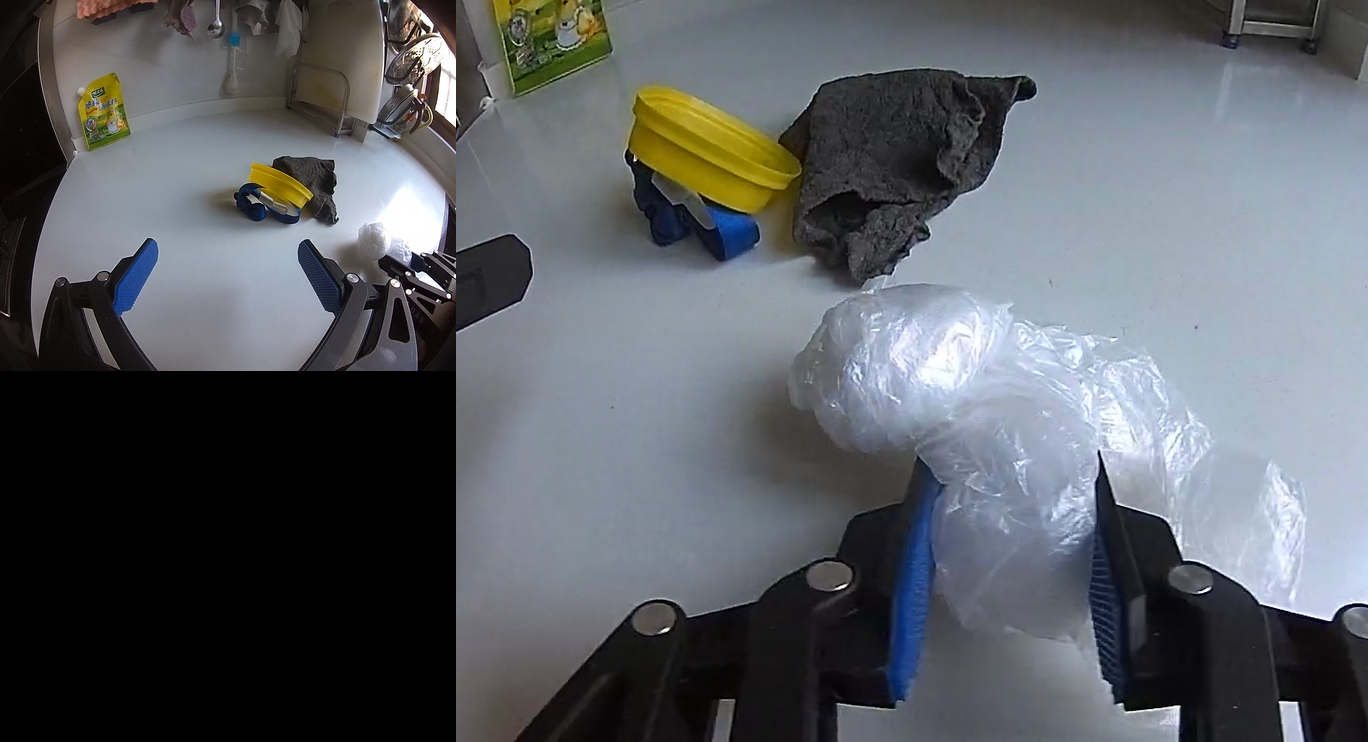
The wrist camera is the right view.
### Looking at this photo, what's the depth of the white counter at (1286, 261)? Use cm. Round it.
~17 centimeters.

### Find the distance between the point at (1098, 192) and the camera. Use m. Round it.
~0.20 meters.

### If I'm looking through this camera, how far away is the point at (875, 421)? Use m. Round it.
~0.12 meters.

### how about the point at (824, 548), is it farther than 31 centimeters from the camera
No.

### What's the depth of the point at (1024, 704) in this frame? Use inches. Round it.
~4 inches.

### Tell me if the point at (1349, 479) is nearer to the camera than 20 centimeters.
Yes.

